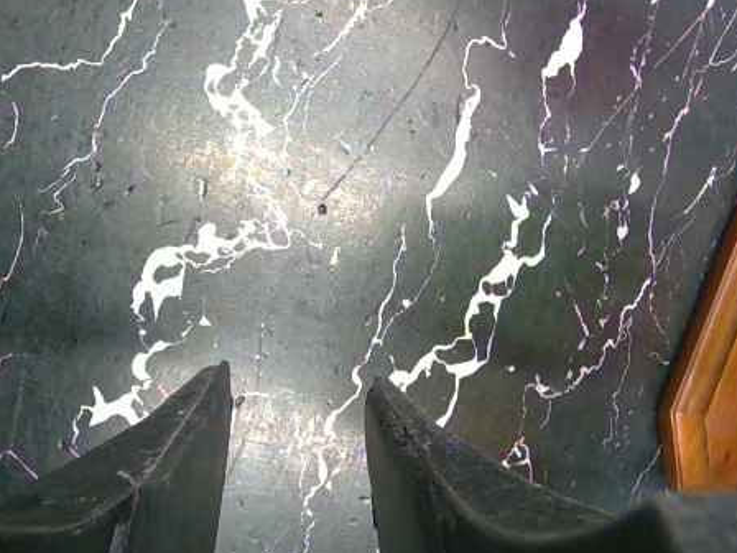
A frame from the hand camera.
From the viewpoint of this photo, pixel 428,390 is 276 millimeters away.
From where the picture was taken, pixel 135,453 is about 89 millimeters away.
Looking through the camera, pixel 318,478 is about 260 millimeters away.
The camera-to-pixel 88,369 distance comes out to 221 millimeters.
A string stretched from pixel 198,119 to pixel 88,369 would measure 98 millimeters.
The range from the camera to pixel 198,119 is 228 millimeters.
